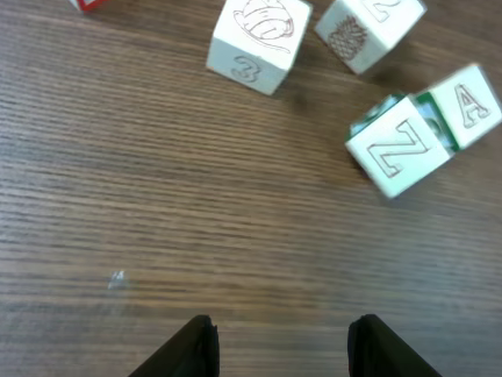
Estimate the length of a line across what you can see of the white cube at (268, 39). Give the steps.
Actual span ≈ 3.0 cm
Edges: (219, 20), (297, 51)
Span in the image = √((297 − 219)² + (51 − 20)²) = 84 px
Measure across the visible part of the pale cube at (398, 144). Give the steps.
Actual span ≈ 3.1 cm
Edges: (366, 171), (425, 122)
Span in the image = √((425 − 366)² + (171 − 122)²) = 77 px
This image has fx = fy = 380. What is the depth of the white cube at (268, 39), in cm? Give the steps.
Depth = focal length × actual span ÷ span in the image = 380 × 3.0 ÷ 84 = 13.6 cm
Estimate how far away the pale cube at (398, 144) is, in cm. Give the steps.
Depth = focal length × actual span ÷ span in the image = 380 × 3.1 ÷ 77 = 15.3 cm
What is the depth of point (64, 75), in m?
0.145
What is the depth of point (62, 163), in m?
0.143
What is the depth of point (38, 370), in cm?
13.6
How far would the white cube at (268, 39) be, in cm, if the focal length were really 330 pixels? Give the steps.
Depth = focal length × actual span ÷ span in the image = 330 × 3.0 ÷ 84 = 11.8 cm
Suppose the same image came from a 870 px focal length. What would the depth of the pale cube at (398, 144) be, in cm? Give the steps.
Depth = focal length × actual span ÷ span in the image = 870 × 3.1 ÷ 77 = 35.0 cm
